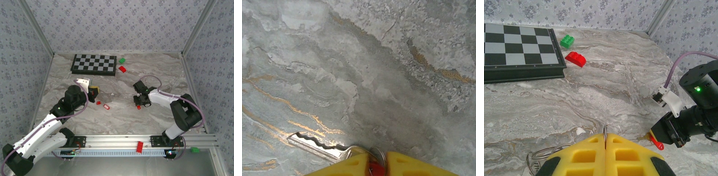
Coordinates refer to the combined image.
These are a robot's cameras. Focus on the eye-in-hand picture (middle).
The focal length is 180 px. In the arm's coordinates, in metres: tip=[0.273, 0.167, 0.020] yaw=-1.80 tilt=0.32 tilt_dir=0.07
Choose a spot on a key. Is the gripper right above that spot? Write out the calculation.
Key: pixel (317, 145)
Where the gripper would land: (378, 155)
Error right in the picture ≈ -0.035 m
Error up in the picture ≈ 0.005 m
Picture right, in the arm's axes = (cos(yaw), sin(yaw)) = (cos(-1.80), sin(-1.80)) = (-0.227, -0.974)
Picture up, in the arm's axes = (-sin(yaw), cos(yaw)) = (0.974, -0.227)
Move = error right * picture right + error up * picture up = -0.035 * (-0.227, -0.974) + 0.005 * (0.974, -0.227) = (0.013, 0.033) m
New position = tip + move = (0.273, 0.167) + (0.013, 0.033) = (0.286, 0.200) m
Distance to move = sqrt(0.013^2 + 0.033^2) = 0.035 m
Lined up (within 0.02 m)? 0.035 >= 0.02, so no
